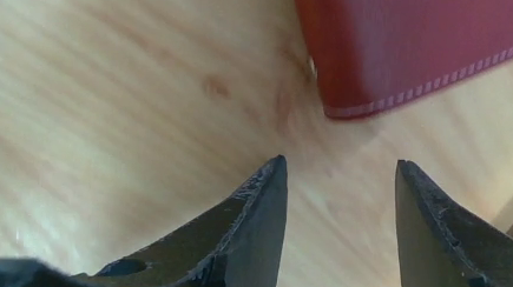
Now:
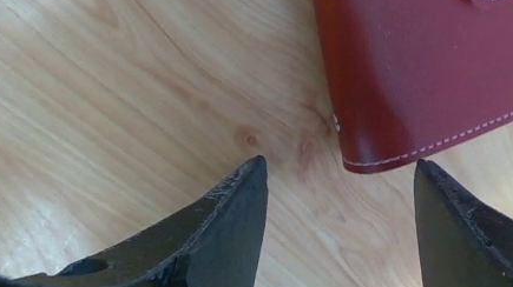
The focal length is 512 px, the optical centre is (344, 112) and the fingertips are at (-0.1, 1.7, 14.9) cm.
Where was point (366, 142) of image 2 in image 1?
[349, 90]
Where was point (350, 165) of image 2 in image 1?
[334, 115]
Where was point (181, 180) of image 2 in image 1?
[146, 136]
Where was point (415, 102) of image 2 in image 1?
[397, 39]
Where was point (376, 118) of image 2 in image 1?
[358, 62]
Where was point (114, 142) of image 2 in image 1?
[68, 97]
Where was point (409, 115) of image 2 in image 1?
[395, 58]
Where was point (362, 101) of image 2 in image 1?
[341, 44]
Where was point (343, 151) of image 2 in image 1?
[324, 100]
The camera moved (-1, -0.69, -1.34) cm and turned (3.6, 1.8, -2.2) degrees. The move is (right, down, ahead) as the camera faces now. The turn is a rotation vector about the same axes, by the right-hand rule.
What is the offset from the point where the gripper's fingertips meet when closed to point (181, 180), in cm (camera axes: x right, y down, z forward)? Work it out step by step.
In image 1: (146, 136)
Lens distortion: small
Corrected for the turn = (146, 136) rotated by (-3.6, -1.8, 2.2) degrees = (125, 161)
Shift in x = 125 - 181 = -56 px
Pixels from centre = 125 - 344 = -219 px
Depth = (focal length * move right - pixels from centre * move ahead) / shift = (512 * (-1) - (-219) * (-1.34)) / (-56) = (-512 - 293.46) / (-56) = -805.46 / (-56) = 14.4 cm
Right of the camera = (x - centre x) * depth / focal length = (181 - 344) * 14.4 / 512 = -4.6 cm
Down from the camera = (y - centre y) * depth / focal length = (180 - 112) * 14.4 / 512 = 1.9 cm
Offset = (right, down, depth) - fingertips = (-4.6, 1.9, 14.4) - (-0.1, 1.7, 14.9) = (-4.5, 0.2, -0.5) cm
Between the fingers? maybe
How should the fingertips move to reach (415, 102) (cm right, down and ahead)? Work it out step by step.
In image 1: (397, 39)
Lens distortion: small
Corrected for the turn = (397, 39) rotated by (-3.6, -1.8, 2.2) degrees = (383, 73)
Shift in x = 383 - 415 = -32 px
Pixels from centre = 383 - 344 = 39 px
Depth = (focal length * move right - pixels from centre * move ahead) / shift = (512 * (-1) - 39 * (-1.34)) / (-32) = (-512 - (-52.26)) / (-32) = -459.74 / (-32) = 14.4 cm
Right of the camera = (x - centre x) * depth / focal length = (415 - 344) * 14.4 / 512 = 2.0 cm
Down from the camera = (y - centre y) * depth / focal length = (102 - 112) * 14.4 / 512 = -0.3 cm
Offset = (right, down, depth) - fingertips = (2.0, -0.3, 14.4) - (-0.1, 1.7, 14.9) = (2.1, -2.0, -0.5) cm
Between the fingers? maybe
